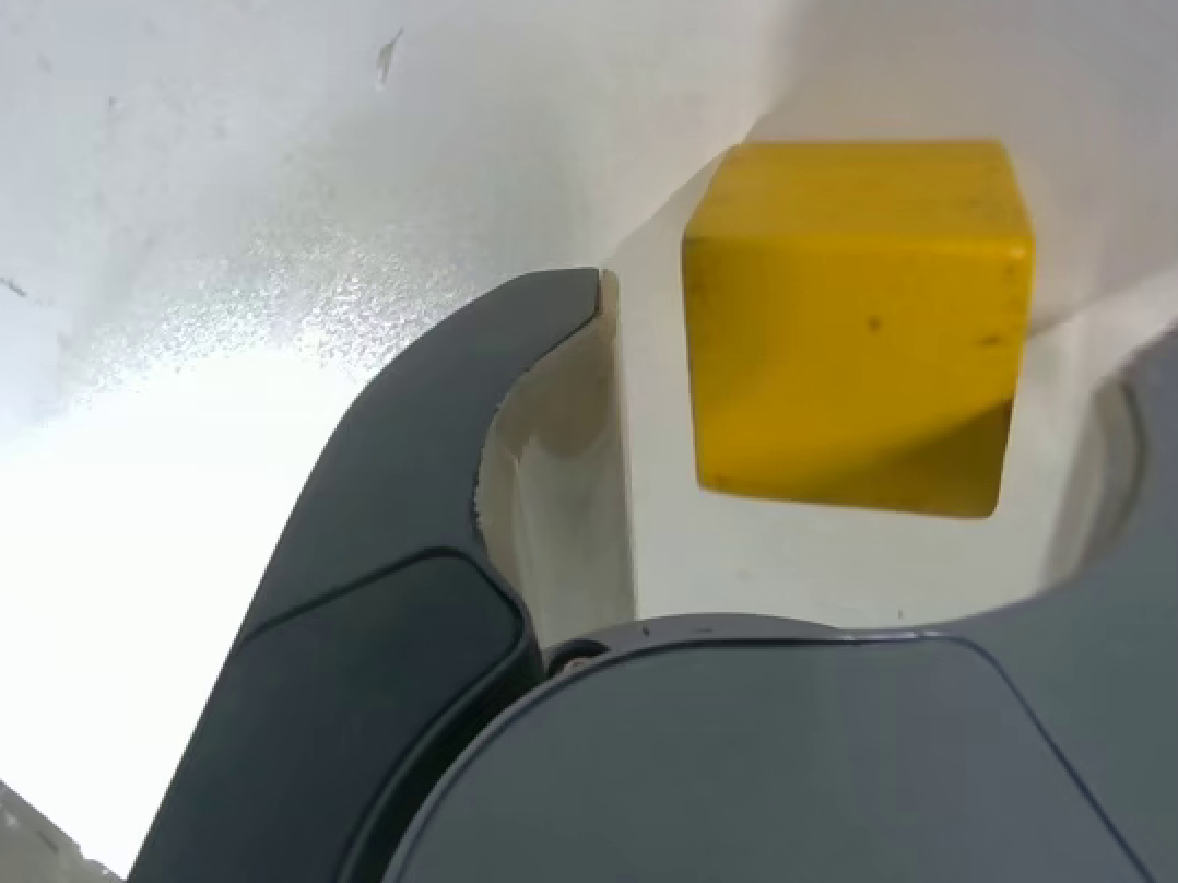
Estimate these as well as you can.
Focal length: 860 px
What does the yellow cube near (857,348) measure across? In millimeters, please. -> about 38 mm
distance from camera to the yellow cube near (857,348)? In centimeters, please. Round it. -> about 10 cm
